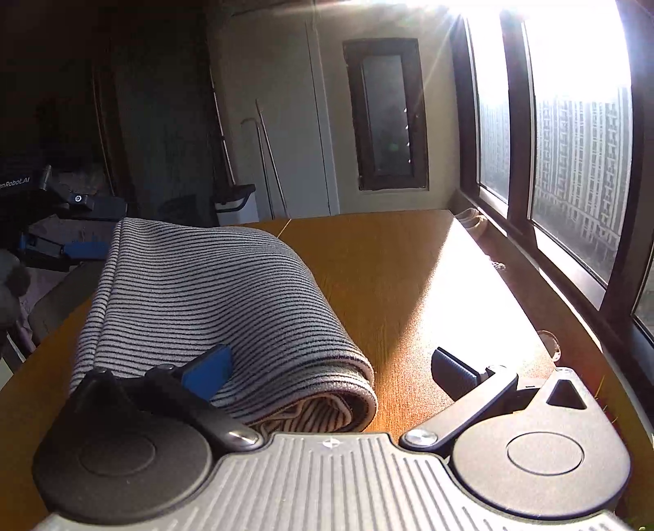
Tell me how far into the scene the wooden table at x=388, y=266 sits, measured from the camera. ~1.1 ft
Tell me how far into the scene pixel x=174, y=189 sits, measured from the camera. ~5.4 ft
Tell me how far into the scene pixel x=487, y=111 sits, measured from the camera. ~4.3 ft
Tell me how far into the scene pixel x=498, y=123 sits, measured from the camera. ~4.0 ft
